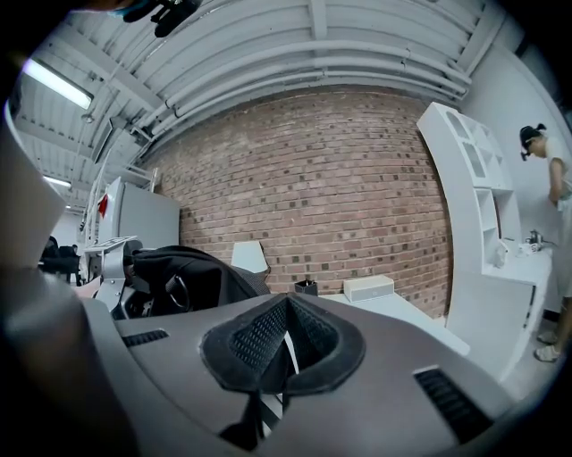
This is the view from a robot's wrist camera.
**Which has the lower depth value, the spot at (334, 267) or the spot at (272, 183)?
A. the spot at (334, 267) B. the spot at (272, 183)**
A

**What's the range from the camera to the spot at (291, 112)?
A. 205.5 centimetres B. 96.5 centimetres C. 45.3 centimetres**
B

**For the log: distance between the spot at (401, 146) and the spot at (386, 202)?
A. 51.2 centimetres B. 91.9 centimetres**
A

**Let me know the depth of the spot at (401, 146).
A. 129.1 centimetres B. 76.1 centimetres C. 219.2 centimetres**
B

